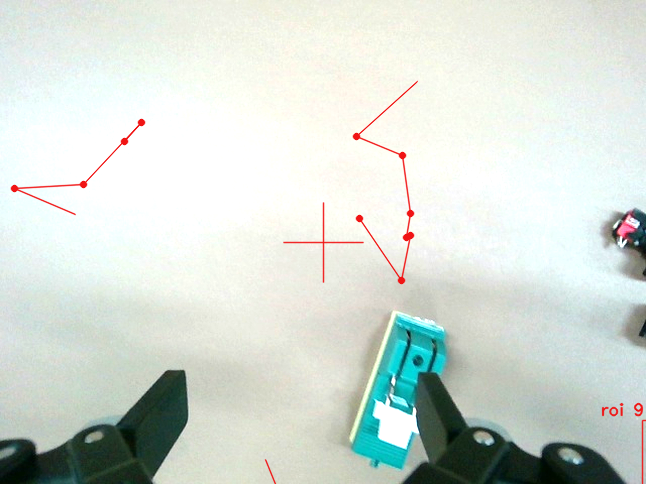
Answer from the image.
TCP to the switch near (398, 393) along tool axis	135 millimeters.
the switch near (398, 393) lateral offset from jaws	Right by 67 millimeters.
